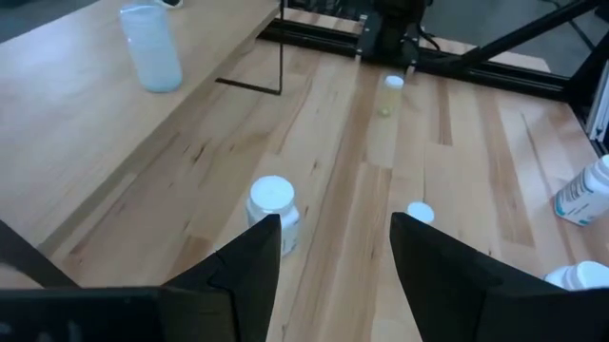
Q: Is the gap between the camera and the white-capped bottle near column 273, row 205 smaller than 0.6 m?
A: Yep
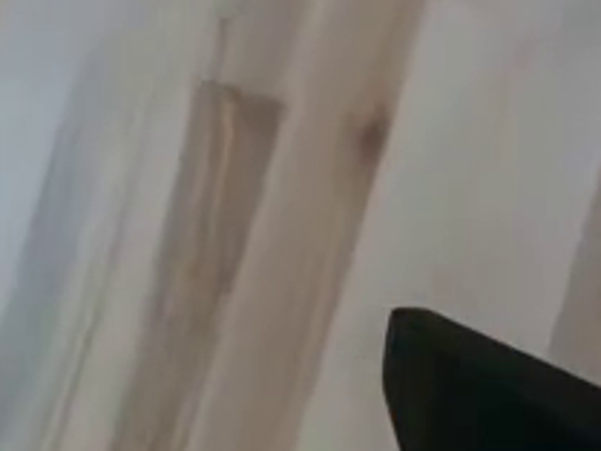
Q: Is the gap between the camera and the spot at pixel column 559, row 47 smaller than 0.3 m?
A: Nope
